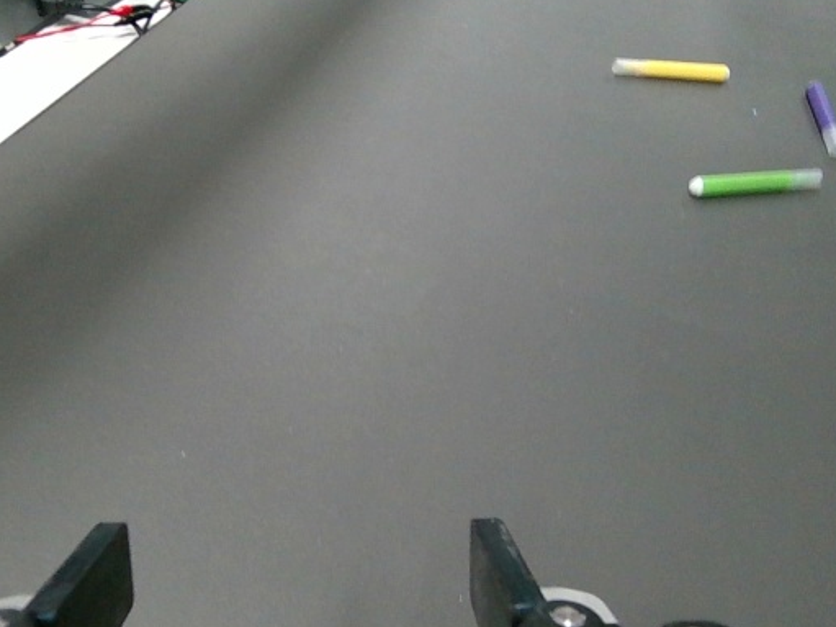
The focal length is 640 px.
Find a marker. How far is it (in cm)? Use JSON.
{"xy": [655, 69], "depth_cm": 71.5}
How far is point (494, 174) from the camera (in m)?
0.585
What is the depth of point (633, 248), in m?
0.529
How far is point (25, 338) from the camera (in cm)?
43.6
